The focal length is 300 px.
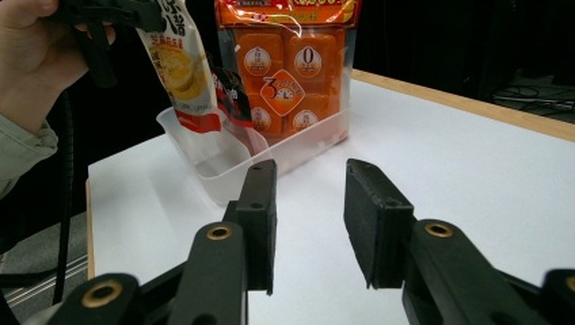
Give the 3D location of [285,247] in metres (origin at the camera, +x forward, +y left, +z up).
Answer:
(0.287, 0.001, -0.082)

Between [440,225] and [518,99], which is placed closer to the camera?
[440,225]

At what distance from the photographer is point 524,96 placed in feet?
5.396

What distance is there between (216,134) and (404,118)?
0.281m

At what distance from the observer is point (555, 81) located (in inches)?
67.50

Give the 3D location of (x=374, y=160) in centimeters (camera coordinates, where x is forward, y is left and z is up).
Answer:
(36.9, -11.1, 0.4)

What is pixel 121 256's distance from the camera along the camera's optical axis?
0.318 meters

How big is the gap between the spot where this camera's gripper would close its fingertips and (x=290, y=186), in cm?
24.8

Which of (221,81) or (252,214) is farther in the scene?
(221,81)

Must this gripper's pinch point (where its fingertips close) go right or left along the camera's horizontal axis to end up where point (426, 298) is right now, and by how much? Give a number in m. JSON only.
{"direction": "right", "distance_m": 0.023}

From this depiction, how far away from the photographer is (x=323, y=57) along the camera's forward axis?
1.209 feet

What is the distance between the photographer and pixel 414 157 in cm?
36.0

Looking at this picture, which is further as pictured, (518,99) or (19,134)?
(518,99)

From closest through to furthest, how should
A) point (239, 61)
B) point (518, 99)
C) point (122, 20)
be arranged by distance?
1. point (122, 20)
2. point (239, 61)
3. point (518, 99)

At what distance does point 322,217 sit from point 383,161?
115mm

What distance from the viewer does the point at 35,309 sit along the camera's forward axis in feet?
3.689

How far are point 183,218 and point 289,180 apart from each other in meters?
0.135

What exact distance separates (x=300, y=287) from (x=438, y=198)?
0.168 metres

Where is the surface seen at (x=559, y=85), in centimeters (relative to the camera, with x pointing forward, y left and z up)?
(167.7, -156.5, 44.4)

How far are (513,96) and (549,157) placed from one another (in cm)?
173.5

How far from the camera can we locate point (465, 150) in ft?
1.154

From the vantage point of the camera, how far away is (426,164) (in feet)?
1.132

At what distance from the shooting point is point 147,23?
0.253 m

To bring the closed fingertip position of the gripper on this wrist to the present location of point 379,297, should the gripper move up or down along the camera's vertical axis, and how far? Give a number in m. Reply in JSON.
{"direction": "down", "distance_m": 0.097}

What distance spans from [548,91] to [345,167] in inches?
76.77

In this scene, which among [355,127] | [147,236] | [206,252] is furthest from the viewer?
[355,127]

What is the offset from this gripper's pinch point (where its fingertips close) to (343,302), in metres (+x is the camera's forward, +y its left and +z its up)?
(0.120, -0.036, -0.103)
